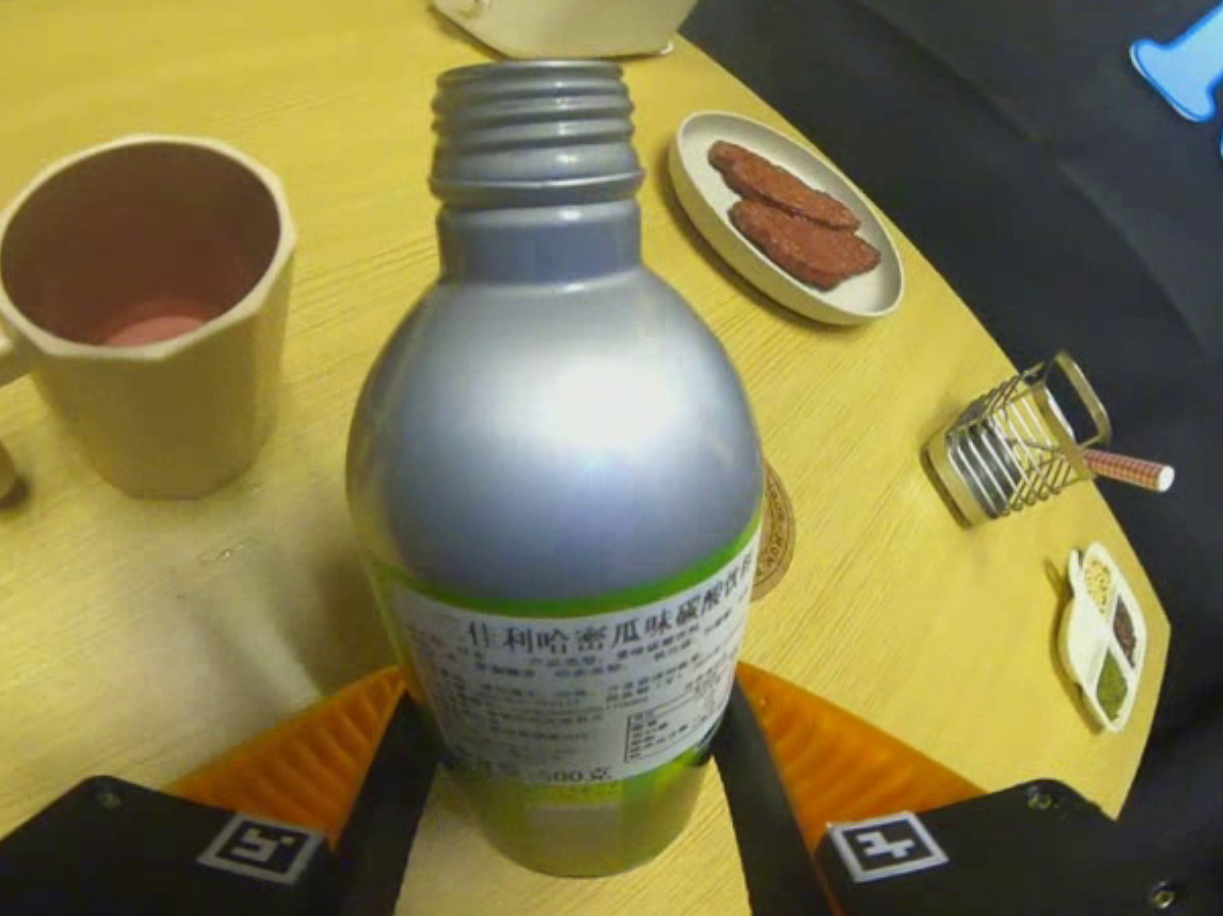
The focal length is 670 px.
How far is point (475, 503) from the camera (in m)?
0.076
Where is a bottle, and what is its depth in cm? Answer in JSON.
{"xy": [554, 434], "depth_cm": 7.5}
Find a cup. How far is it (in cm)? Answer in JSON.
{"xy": [147, 231], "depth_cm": 17.3}
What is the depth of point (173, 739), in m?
0.156
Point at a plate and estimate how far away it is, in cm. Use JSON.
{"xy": [861, 298], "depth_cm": 40.3}
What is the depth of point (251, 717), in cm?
17.0
